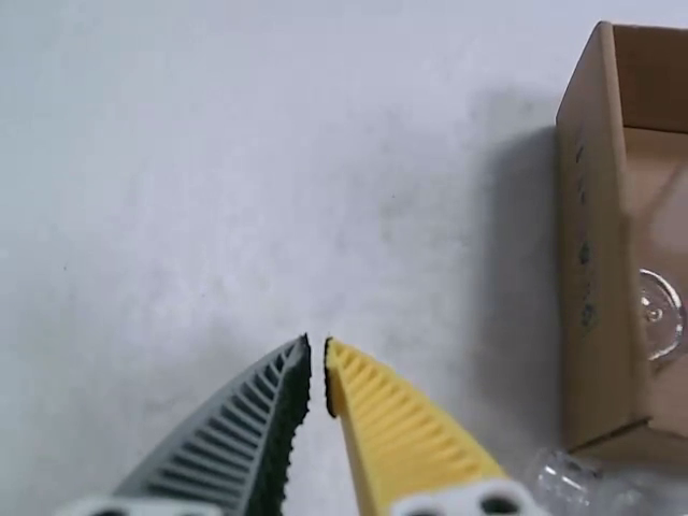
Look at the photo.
### What's the z-distance of the spot at pixel [75, 312] from the camera? Roughly is fine.
About 8 inches from the camera.

### Which is farther from the spot the photo was taken from, the spot at pixel [490, 210] or the spot at pixel [338, 61]?
The spot at pixel [338, 61] is the farther one.

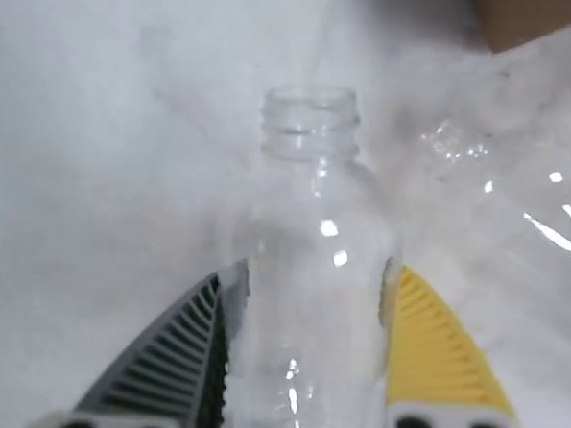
### What's the z-distance of the spot at pixel [570, 360] from the camera? Roughly is fine.
About 6 inches from the camera.

### Which is farther from the spot the photo was taken from, the spot at pixel [422, 362] or the spot at pixel [243, 22]?
The spot at pixel [243, 22] is the farther one.

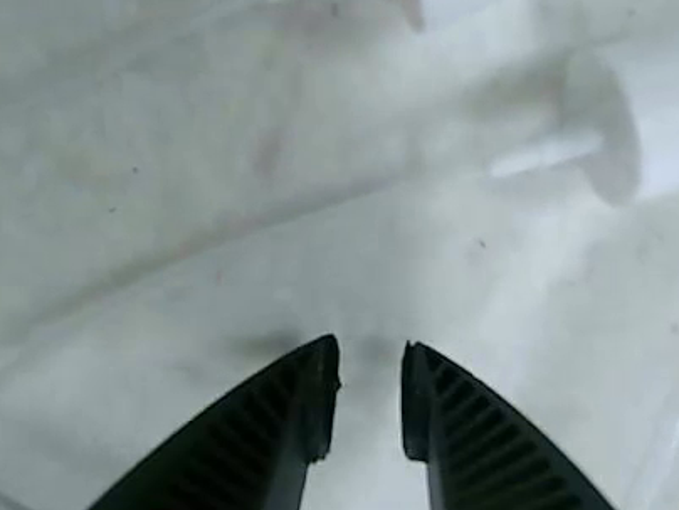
### What's the z-distance of the spot at pixel [4, 93] from the camera? Roughly is fine.
About 5 inches from the camera.

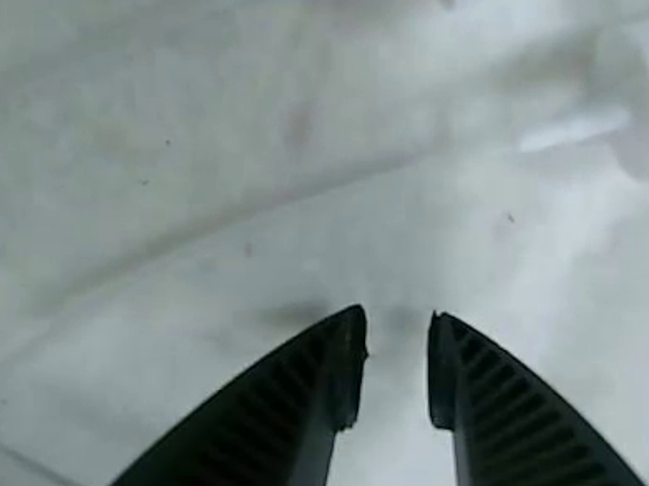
### What's the z-distance of the spot at pixel [337, 231] from the camera? Roughly is fine.
About 5 inches from the camera.

